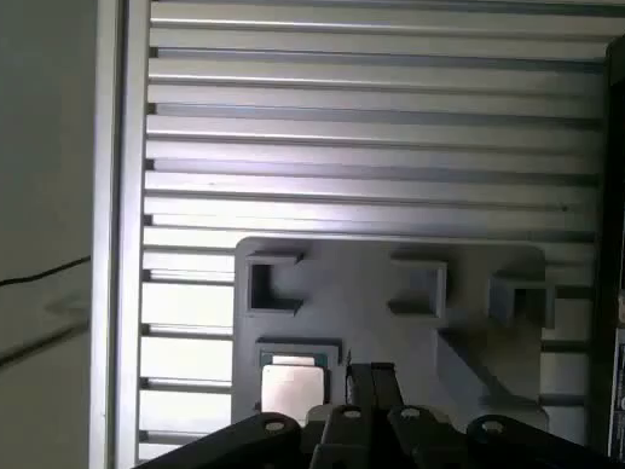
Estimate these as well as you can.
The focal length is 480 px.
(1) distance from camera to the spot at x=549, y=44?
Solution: 32.5 centimetres.
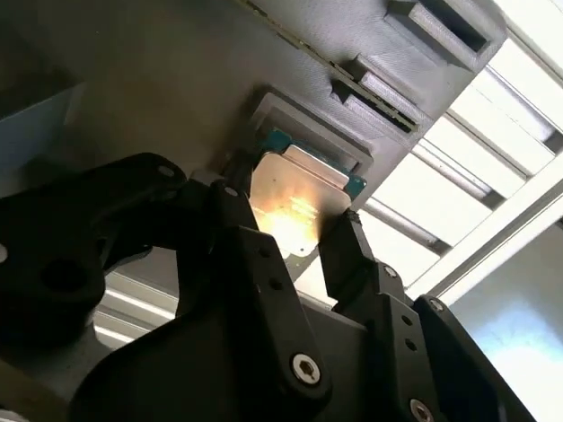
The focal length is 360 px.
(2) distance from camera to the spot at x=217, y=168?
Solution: 17.5 centimetres.
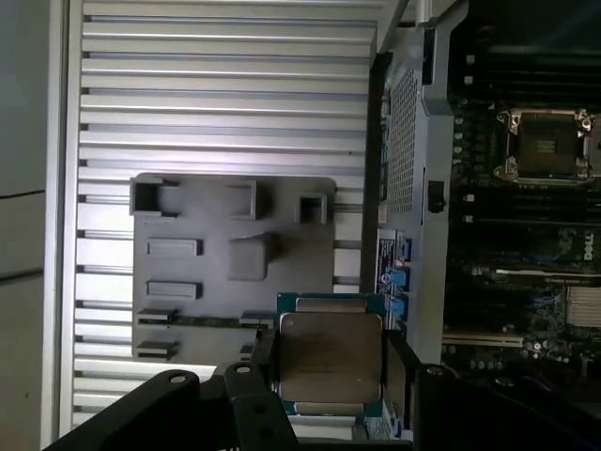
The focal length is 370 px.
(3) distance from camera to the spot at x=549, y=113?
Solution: 37.1 centimetres.
